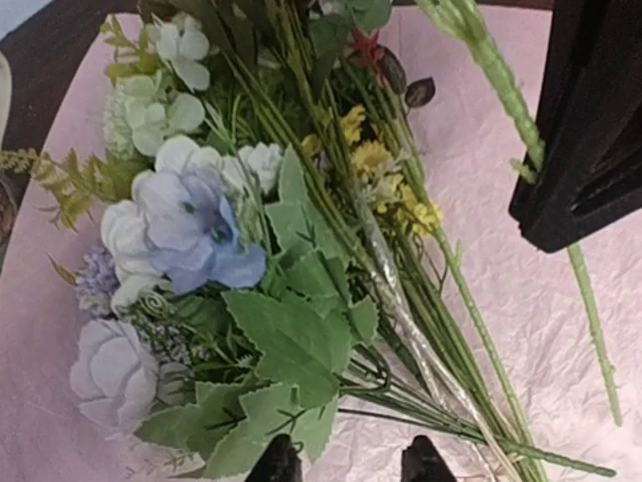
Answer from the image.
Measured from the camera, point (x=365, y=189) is twenty-two centimetres away.
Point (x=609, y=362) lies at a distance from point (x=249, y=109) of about twenty-four centimetres.
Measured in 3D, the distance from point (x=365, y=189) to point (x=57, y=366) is twenty-one centimetres.
